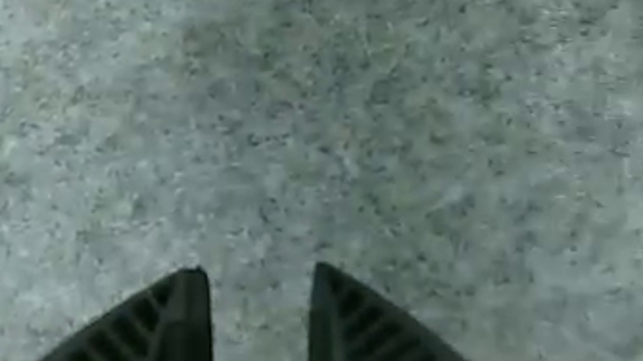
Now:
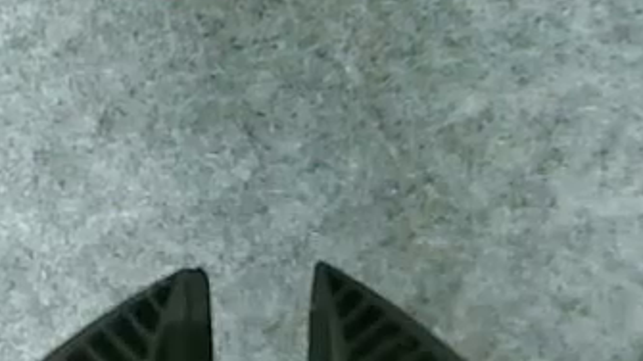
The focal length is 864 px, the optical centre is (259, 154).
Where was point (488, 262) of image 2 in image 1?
[476, 332]
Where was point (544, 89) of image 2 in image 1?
[517, 180]
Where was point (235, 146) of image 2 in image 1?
[251, 229]
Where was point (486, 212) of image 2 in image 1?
[473, 287]
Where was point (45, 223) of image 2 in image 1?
[84, 296]
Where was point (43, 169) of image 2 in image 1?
[84, 248]
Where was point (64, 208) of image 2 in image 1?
[102, 282]
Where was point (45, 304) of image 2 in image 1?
out of view
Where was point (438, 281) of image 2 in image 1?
hidden
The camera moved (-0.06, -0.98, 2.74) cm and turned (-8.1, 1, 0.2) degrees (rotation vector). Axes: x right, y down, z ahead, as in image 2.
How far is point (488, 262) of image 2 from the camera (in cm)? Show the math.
In image 1: (476, 332)
Lens distortion: small
With the camera's turn undone = (476, 332) rotated by (8.1, -1, -0.2) degrees = (457, 206)
Parallax in y = 206 - 262 = -56 px
Pixels from centre = 206 - 154 = 52 px
Depth = (focal length · move down - pixels from centre · move ahead) / parallax = (864 · (-0.98) - 52 · 2.74) / (-56) = (-846.72 - 142.48) / (-56) = -989.2 / (-56) = 17.7 cm
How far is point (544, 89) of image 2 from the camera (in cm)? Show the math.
In image 1: (517, 180)
Lens distortion: small
With the camera's turn undone = (517, 180) rotated by (8.1, -1, -0.2) degrees = (502, 57)
Parallax in x = 502 - 544 = -42 px
Pixels from centre = 502 - 259 = 243 px
Depth = (focal length · move right - pixels from centre · move ahead) / parallax = (864 · (-0.06) - 243 · 2.74) / (-42) = (-51.84 - 665.82) / (-42) = -717.66 / (-42) = 17.1 cm
